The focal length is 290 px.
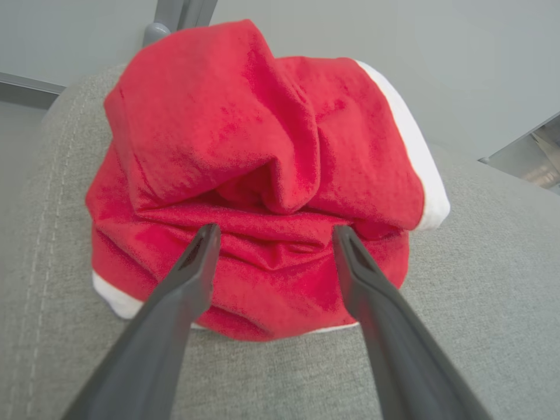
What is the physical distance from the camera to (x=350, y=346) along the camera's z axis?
0.491 feet

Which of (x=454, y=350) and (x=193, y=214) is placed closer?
(x=193, y=214)

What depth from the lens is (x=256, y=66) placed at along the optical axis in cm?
11.5

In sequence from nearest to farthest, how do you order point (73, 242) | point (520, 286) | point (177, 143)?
point (177, 143), point (73, 242), point (520, 286)

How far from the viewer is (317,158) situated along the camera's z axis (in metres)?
0.119

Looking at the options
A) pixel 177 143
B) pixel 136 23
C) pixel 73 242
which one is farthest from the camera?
pixel 136 23

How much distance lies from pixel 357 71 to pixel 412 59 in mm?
523

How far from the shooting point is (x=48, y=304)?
0.121 meters

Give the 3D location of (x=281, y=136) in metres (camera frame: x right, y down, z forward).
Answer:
(0.001, -0.029, 0.113)

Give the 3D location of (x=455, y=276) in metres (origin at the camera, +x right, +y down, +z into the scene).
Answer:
(0.139, 0.053, 0.232)

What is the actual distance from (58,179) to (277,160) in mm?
132

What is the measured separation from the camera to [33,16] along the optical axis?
1.216ft

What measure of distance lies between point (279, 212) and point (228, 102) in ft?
0.157

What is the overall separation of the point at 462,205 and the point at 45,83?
2.126 ft

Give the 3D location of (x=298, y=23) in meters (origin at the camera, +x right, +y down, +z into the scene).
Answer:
(0.032, -0.313, 0.475)

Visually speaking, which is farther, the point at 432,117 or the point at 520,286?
the point at 432,117

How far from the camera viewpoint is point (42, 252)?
0.128 m

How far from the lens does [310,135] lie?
117mm

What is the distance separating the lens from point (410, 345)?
0.065m

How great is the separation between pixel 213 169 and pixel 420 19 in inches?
23.33

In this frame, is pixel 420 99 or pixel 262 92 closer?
pixel 262 92

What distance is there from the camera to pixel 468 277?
240mm

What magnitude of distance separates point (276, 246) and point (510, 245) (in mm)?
324
